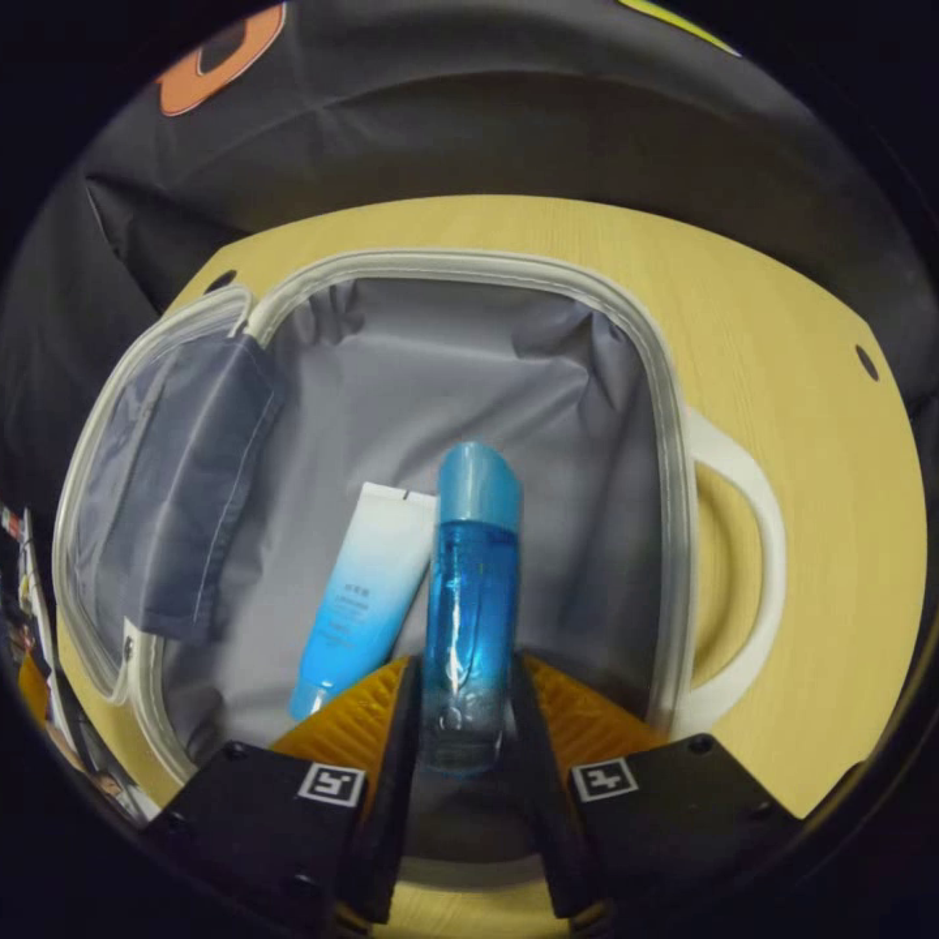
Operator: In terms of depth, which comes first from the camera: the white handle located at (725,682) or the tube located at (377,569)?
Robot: white handle
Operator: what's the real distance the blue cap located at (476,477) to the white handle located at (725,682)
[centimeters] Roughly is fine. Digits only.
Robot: 15
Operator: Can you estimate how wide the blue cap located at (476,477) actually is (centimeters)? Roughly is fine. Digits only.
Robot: 4
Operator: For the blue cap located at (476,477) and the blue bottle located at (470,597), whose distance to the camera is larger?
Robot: blue cap
